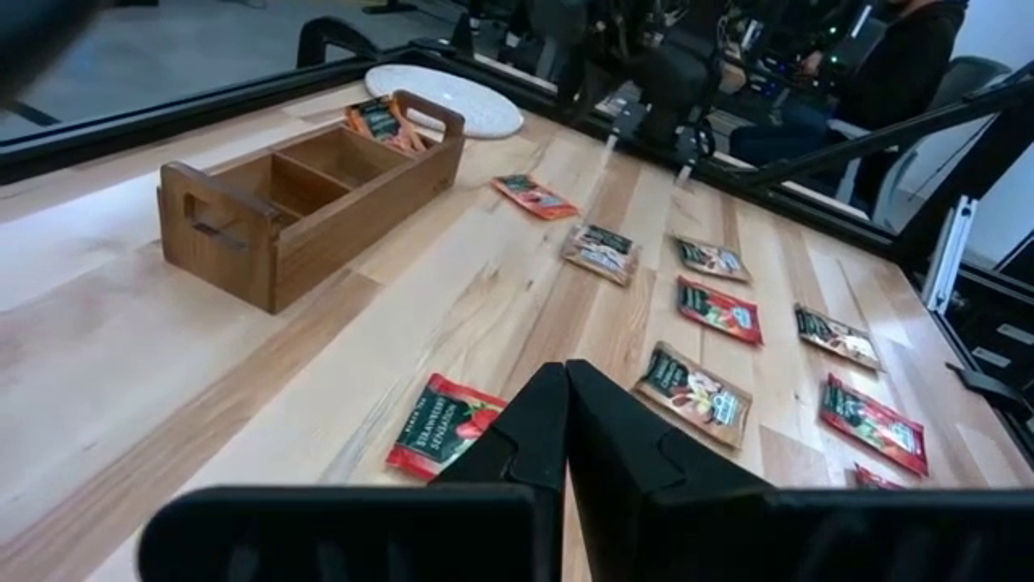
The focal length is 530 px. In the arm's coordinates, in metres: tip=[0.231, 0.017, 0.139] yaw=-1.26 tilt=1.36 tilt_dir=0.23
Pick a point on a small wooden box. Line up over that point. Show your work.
Small wooden box: pixel (270, 219)
Spot straight below the gripper: below the picture
Gap right in the picture ≈ -0.118 m
Gap up in the picture ≈ 0.162 m
Picture right, in the arm's axes = (cos(yaw), sin(yaw)) = (cos(-1.26), sin(-1.26)) = (0.306, -0.952)
Picture up, in the arm's axes = (-sin(yaw), cos(yaw)) = (0.952, 0.306)
Move = gap right × picture right + gap up × picture up = -0.118 × (0.306, -0.952) + 0.162 × (0.952, 0.306) = (0.118, 0.162) m
New position = tip + move = (0.231, 0.017) + (0.118, 0.162) = (0.349, 0.179) m
Length of the move = √(0.118² + 0.162²) = 0.200 m
Lined up before the move (within 0.02 m)? 0.200 ≥ 0.02, so no
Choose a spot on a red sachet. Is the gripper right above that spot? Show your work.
Red sachet: pixel (863, 419)
Spot straight below the gripper: below the picture
Gap right in the picture ≈ 0.298 m
Gap up in the picture ≈ 0.192 m
Picture right, in the arm's axes = (cos(yaw), sin(yaw)) = (cos(-1.26), sin(-1.26)) = (0.306, -0.952)
Picture up, in the arm's axes = (-sin(yaw), cos(yaw)) = (0.952, 0.306)
Move = gap right × picture right + gap up × picture up = 0.298 × (0.306, -0.952) + 0.192 × (0.952, 0.306) = (0.274, -0.225) m
New position = tip + move = (0.231, 0.017) + (0.274, -0.225) = (0.505, -0.208) m
Length of the move = √(0.274² + (-0.225)²) = 0.355 m
Lined up (within 0.02 m)? 0.355 ≥ 0.02, so no
